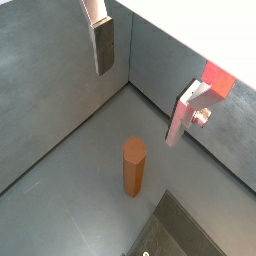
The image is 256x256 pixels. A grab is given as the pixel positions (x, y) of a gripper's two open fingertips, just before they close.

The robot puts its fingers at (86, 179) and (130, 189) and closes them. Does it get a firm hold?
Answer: No

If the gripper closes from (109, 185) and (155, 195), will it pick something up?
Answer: No

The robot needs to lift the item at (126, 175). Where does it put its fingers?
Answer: [[116, 161], [151, 166]]

